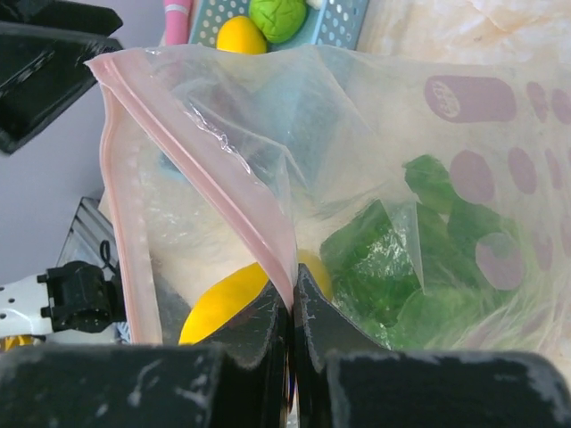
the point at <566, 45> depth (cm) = 32
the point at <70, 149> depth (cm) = 74
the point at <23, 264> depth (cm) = 78
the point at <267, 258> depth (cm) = 11
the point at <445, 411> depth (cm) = 3
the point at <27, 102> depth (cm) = 22
